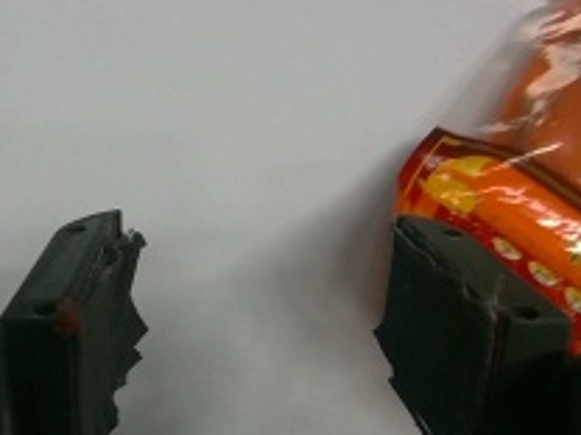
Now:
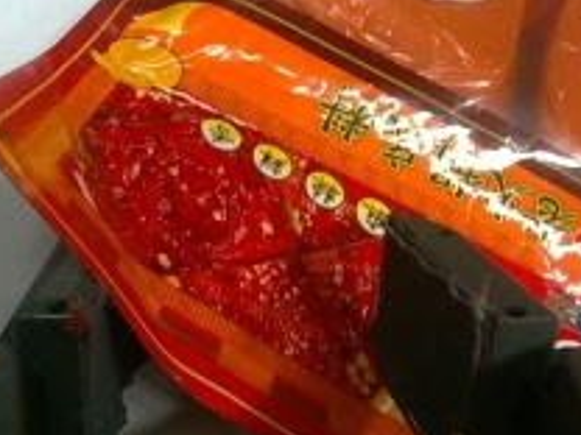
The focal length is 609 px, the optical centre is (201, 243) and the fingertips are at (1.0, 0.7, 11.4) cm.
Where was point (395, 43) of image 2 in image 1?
out of view
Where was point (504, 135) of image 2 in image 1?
out of view
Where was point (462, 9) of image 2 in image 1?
out of view
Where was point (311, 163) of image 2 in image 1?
[567, 280]
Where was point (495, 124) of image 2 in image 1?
out of view
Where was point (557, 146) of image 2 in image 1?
out of view
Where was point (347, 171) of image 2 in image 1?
out of view
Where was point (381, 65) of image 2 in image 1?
out of view
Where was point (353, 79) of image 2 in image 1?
out of view
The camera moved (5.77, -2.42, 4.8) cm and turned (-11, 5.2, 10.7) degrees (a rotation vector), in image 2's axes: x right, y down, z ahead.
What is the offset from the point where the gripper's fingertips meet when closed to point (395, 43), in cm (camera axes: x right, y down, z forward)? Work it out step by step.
Same point in image 1: out of view, so can't triangulate
Estimated depth: about 13.8 cm
Right of the camera = (x - centre x) * depth / focal length = (395 - 201) * 13.8 / 609 = 4.4 cm
Down from the camera = (y - centre y) * depth / focal length = (43 - 243) * 13.8 / 609 = -4.5 cm
Offset = (right, down, depth) - fingertips = (4.4, -4.5, 13.8) - (1.0, 0.7, 11.4) = (3.4, -5.2, 2.4) cm
Between the fingers? no
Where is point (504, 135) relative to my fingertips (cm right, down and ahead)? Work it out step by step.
Same point in image 1: out of view, so can't triangulate
Estimated depth: about 13.5 cm
Right of the camera = (x - centre x) * depth / focal length = (504 - 201) * 13.5 / 609 = 6.7 cm
Down from the camera = (y - centre y) * depth / focal length = (135 - 243) * 13.5 / 609 = -2.4 cm
Offset = (right, down, depth) - fingertips = (6.7, -2.4, 13.5) - (1.0, 0.7, 11.4) = (5.7, -3.1, 2.1) cm
Between the fingers? no
